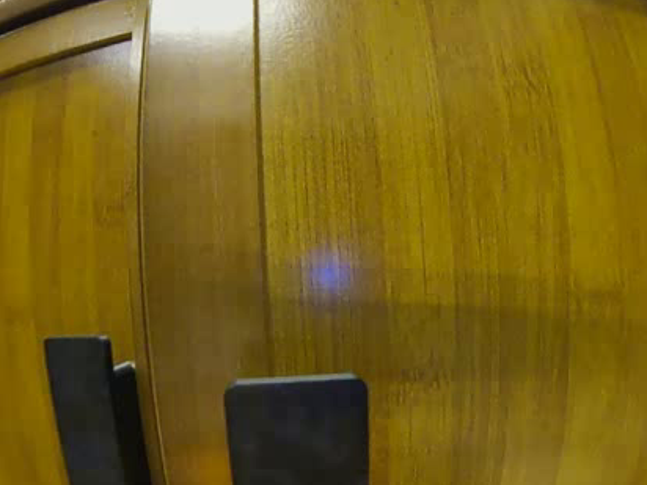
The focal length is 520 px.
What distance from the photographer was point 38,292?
0.725 feet

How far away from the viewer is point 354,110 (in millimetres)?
180

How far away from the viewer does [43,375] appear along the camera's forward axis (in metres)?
0.219

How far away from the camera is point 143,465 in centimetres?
18.9

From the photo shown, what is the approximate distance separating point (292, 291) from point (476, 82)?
0.376 feet

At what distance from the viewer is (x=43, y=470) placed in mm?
217

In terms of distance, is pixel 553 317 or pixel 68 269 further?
pixel 68 269

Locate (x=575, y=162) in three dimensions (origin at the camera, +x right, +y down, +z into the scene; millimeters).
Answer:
(96, -38, 175)

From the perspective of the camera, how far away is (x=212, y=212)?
0.152 meters

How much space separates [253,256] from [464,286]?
0.078 meters

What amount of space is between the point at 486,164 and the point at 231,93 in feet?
0.308

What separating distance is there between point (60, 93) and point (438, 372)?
0.764ft

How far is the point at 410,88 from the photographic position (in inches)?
7.12

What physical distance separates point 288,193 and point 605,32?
15.8cm

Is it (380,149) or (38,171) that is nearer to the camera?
(380,149)

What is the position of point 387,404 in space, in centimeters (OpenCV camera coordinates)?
(2.4, 6.7, 17.5)

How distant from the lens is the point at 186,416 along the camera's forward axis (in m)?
0.146

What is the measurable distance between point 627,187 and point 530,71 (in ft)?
0.209

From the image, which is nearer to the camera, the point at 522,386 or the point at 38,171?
the point at 522,386

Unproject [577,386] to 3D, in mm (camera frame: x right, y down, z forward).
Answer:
(100, 60, 170)

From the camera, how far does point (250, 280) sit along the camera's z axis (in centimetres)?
15.0
